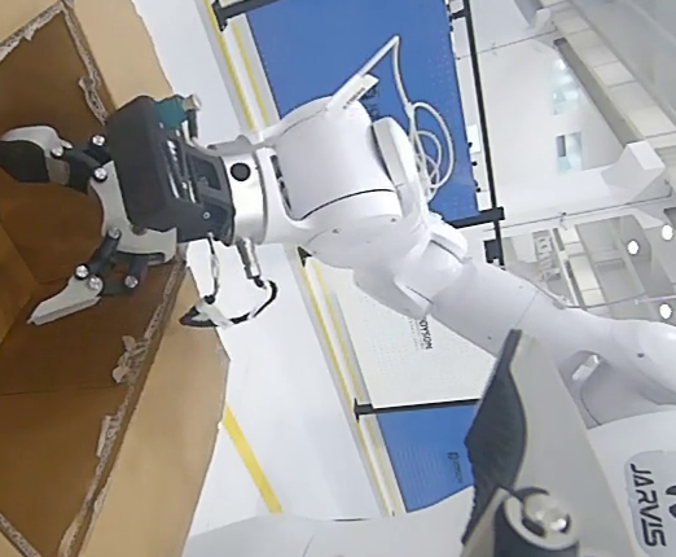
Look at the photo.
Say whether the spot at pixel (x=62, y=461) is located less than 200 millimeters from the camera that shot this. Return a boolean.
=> False
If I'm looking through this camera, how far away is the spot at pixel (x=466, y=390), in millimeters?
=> Around 4145 millimeters
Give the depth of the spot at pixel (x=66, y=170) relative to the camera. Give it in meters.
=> Around 0.403 meters
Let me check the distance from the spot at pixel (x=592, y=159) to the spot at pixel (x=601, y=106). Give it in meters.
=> Around 0.569 meters
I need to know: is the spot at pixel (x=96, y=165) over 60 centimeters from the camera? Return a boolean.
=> False
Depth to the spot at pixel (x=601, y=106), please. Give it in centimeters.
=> Around 705.5 centimeters
